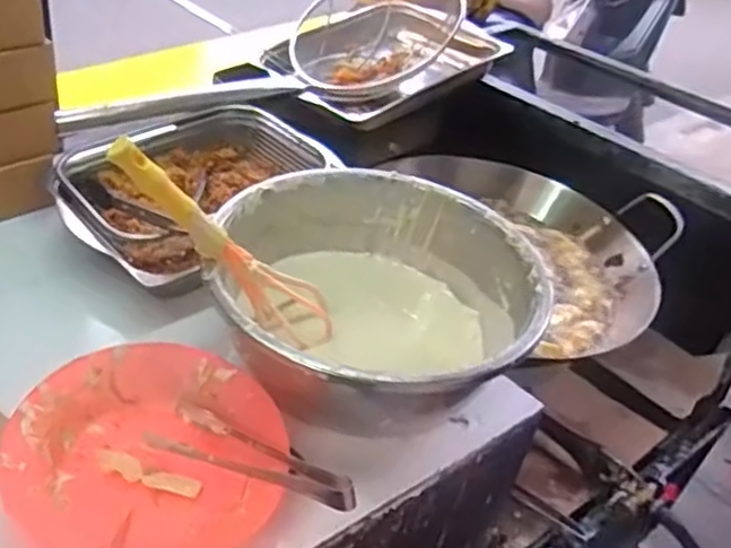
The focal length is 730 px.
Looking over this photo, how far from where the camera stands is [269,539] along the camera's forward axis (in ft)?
1.727

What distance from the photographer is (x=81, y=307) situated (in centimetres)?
77.8

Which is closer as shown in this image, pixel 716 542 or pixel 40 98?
pixel 40 98

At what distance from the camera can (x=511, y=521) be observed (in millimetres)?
975

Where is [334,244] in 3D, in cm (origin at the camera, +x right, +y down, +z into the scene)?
(-3.7, -3.2, 78.5)

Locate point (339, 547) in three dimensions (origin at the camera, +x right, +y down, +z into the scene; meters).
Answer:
(-0.024, 0.209, 0.572)

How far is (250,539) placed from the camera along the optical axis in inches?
20.38

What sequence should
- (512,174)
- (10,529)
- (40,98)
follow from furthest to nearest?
(512,174) → (40,98) → (10,529)

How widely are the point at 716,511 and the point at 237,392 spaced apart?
177.5 centimetres

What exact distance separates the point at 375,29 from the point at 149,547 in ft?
3.060

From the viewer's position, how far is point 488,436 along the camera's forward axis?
669 mm

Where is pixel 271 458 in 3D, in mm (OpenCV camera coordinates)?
(-79, 149, 589)

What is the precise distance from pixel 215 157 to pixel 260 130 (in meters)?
0.069

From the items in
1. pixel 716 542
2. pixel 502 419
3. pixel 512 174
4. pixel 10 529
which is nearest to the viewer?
pixel 10 529

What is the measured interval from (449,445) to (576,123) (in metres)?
0.720

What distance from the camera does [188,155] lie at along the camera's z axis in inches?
35.88

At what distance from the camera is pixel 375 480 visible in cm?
60.5

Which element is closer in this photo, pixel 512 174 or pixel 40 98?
pixel 40 98

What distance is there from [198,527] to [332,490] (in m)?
0.107

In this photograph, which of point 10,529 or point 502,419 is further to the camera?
point 502,419

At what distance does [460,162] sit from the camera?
110.6cm

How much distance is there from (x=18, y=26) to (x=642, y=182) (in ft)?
2.973

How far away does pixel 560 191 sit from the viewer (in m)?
1.061
